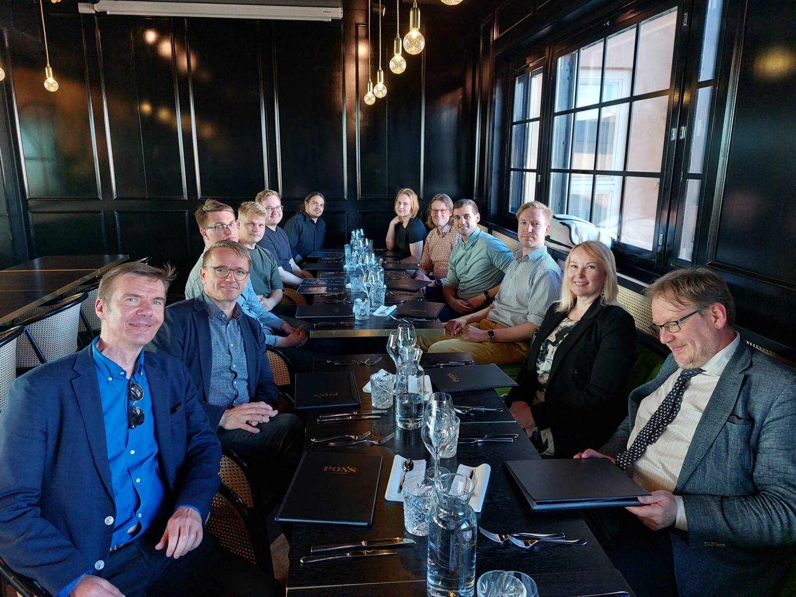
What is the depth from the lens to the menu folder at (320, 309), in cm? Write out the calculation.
Opposite edges: (295, 311), (352, 310)
True span parallel to the image plane ≈ 31.9 cm
Span in pixels = √((352 − 295)² + (311 − 310)²) = 57 px
Focal length ≈ 550 px
Distance = focal length × true span ÷ span in pixels = 550 × 31.9 ÷ 57 = 307.8 cm
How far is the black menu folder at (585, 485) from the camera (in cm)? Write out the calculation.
Opposite edges: (505, 463), (648, 493)
True span parallel to the image plane ≈ 40.3 cm
Span in pixels = √((648 − 505)² + (493 − 463)²) = 146 px
Distance = focal length × true span ÷ span in pixels = 550 × 40.3 ÷ 146 = 151.8 cm
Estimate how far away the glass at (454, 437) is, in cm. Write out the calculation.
Opposite edges: (458, 418), (442, 458)
True span parallel to the image plane ≈ 13.0 cm
Span in pixels = √((458 − 442)² + (458 − 418)²) = 43 px
Distance = focal length × true span ÷ span in pixels = 550 × 13.0 ÷ 43 = 166.3 cm
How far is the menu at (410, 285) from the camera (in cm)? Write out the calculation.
Opposite edges: (385, 279), (430, 283)
True span parallel to the image plane ≈ 31.5 cm
Span in pixels = √((430 − 385)² + (283 − 279)²) = 45 px
Distance = focal length × true span ÷ span in pixels = 550 × 31.5 ÷ 45 = 385.0 cm
